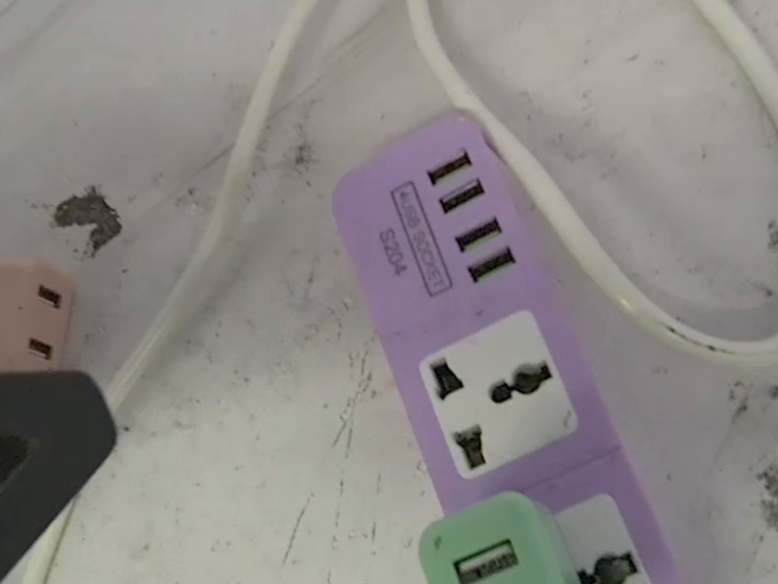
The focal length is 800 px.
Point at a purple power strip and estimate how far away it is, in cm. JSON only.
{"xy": [460, 287], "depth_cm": 22.4}
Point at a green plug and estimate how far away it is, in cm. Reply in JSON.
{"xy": [500, 573], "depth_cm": 15.8}
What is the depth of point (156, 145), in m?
0.306
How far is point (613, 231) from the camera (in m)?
0.245
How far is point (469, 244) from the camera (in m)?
0.226
